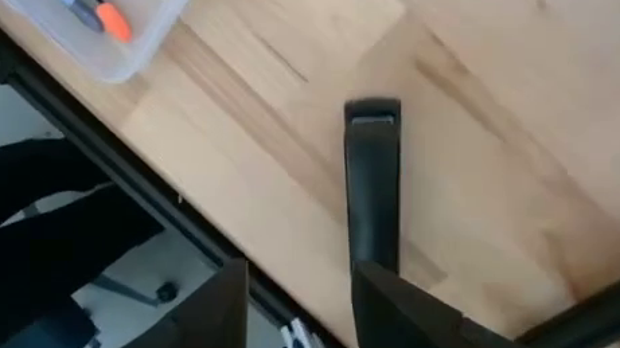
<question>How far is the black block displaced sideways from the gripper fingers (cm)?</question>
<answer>Right by 4.5 cm</answer>
